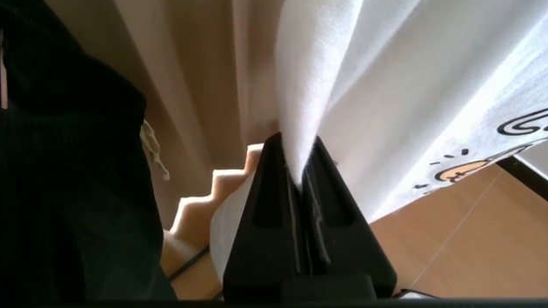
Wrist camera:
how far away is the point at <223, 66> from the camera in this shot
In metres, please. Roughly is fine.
0.67 m.
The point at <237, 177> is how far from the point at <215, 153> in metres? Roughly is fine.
0.25 m.
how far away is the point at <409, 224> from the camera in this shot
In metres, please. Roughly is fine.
1.20 m.
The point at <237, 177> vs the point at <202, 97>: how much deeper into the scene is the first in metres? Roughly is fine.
0.53 m.
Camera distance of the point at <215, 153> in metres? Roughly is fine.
1.05 m.
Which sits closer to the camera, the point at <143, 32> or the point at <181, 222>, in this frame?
The point at <143, 32>.
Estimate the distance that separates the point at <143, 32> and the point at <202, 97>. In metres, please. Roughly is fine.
0.28 m.
